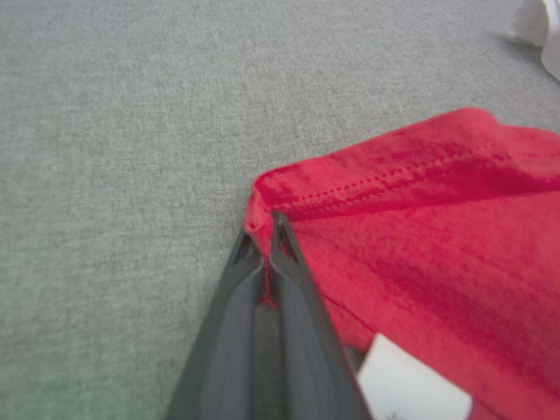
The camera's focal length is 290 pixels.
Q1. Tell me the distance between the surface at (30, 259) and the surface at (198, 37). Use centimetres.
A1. The estimated distance from the surface at (198, 37) to the surface at (30, 259) is 11.5 cm.

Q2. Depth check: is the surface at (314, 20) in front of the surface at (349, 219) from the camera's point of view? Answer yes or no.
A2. no

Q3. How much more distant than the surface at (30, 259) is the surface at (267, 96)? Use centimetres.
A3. How much farther the surface at (267, 96) is than the surface at (30, 259) from the camera: 3.8 cm.

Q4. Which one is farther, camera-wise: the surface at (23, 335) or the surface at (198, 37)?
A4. Of the surface at (23, 335) and the surface at (198, 37), the more remote from the camera is the surface at (198, 37).

